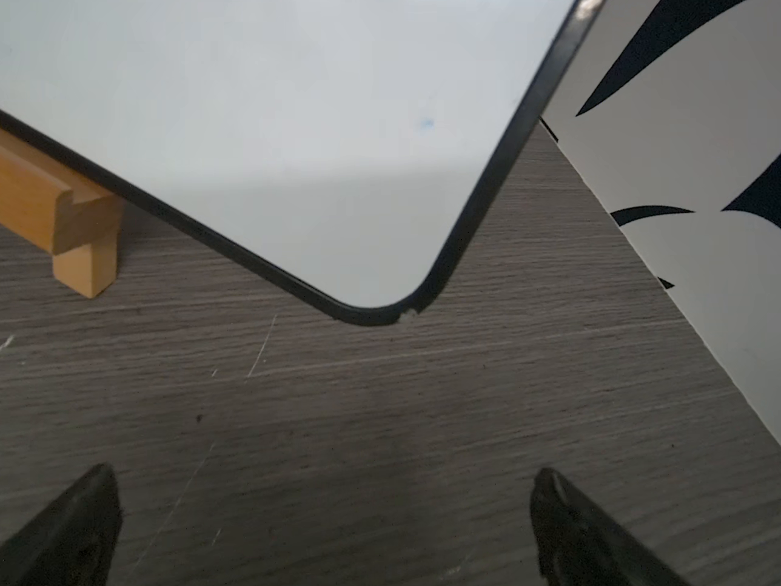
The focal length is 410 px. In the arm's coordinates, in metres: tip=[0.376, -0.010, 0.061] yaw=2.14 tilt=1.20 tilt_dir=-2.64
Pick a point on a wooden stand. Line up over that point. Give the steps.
Wooden stand: pixel (22, 178)
Where the gripper would land: (319, 528)
Offset right in the picture ≈ -0.101 m
Offset up in the picture ≈ 0.070 m
Picture right, in the arm's axes = (cos(yaw), sin(yaw)) = (cos(2.14), sin(2.14)) = (-0.539, 0.842)
Picture up, in the arm's axes = (-sin(yaw), cos(yaw)) = (-0.842, -0.539)
Move = offset right × picture right + offset up × picture up = -0.101 × (-0.539, 0.842) + 0.070 × (-0.842, -0.539) = (-0.005, -0.123) m
Goal = tip + move = (0.376, -0.010) + (-0.005, -0.123) = (0.371, -0.133) m
Distance to move = √((-0.005)² + (-0.123)²) = 0.123 m
Lined up already (within 0.02 m)? 0.123 ≥ 0.02, so no
